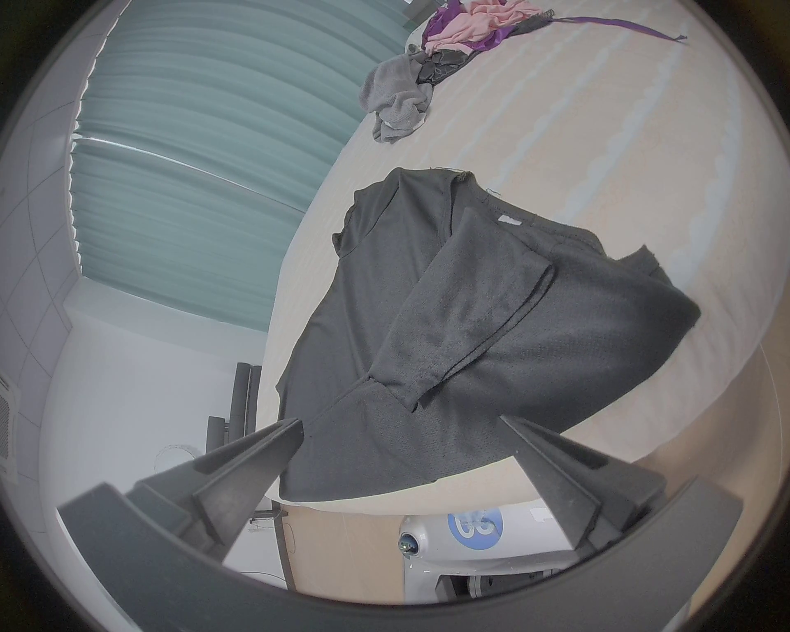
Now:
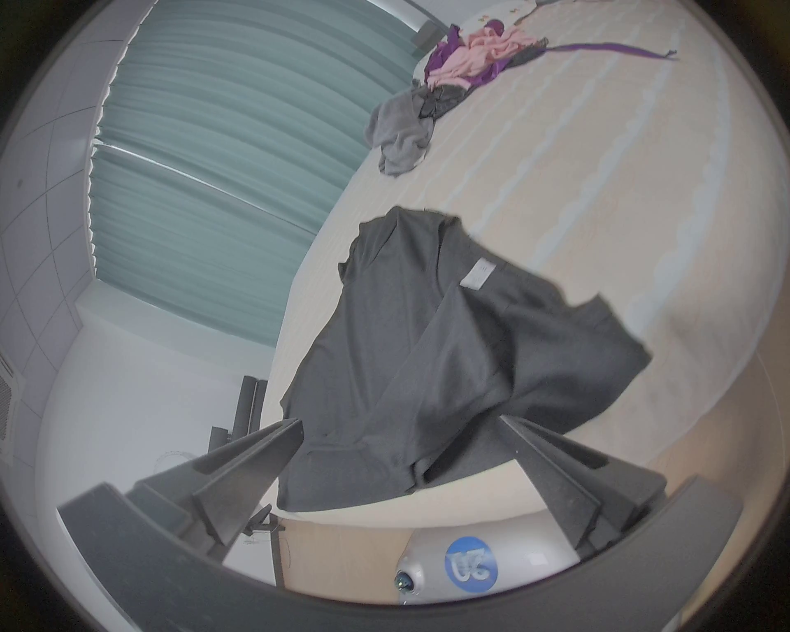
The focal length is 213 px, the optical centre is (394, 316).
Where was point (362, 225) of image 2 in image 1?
[357, 193]
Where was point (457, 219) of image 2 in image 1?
[470, 175]
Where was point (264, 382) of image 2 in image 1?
[259, 367]
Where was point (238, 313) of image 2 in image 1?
[228, 299]
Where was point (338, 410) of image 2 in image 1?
[341, 391]
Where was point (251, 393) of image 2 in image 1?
[246, 380]
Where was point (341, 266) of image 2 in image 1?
[336, 237]
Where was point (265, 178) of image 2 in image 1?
[251, 157]
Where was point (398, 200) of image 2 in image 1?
[398, 164]
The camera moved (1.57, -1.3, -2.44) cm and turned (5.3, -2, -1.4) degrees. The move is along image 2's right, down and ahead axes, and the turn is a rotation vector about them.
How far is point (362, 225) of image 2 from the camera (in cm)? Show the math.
Match in image 1: (357, 193)
Lens distortion: too large to triangulate
Depth ≈ 43.5 cm
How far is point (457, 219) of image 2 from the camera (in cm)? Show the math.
Match in image 1: (470, 175)
Lens distortion: too large to triangulate
Depth ≈ 20.9 cm
